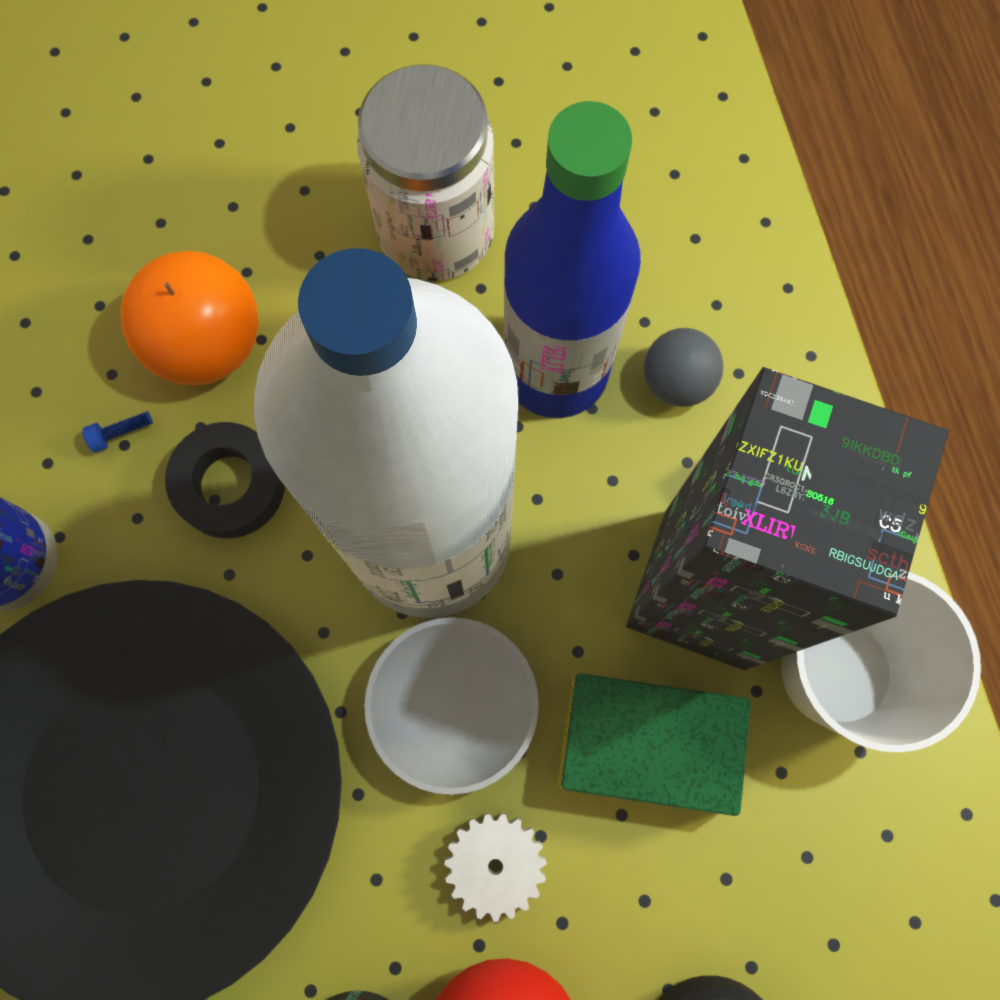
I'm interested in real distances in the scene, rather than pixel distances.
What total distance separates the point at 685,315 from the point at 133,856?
41.4 centimetres

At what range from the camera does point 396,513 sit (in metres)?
0.341

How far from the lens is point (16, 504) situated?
0.587m

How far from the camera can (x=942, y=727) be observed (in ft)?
1.594

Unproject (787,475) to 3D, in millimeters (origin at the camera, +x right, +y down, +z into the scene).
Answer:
(96, -8, 359)

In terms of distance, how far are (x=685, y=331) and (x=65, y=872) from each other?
42.3cm

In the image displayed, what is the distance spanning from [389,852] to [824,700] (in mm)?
238

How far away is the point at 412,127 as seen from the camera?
514 millimetres

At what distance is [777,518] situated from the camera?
35.5 cm

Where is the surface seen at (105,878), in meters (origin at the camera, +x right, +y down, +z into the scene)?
(-0.198, 0.190, 0.538)

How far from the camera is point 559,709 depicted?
22.09 inches

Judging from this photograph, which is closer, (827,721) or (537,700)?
(827,721)

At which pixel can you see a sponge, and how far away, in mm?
[655, 744], 519 mm

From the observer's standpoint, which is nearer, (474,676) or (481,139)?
(481,139)

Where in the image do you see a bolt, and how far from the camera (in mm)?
(122, 427), 586 mm

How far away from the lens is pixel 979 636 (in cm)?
124.6

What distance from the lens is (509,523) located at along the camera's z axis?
49.3cm

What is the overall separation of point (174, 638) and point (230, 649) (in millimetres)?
31

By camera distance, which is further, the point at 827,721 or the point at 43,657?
the point at 43,657
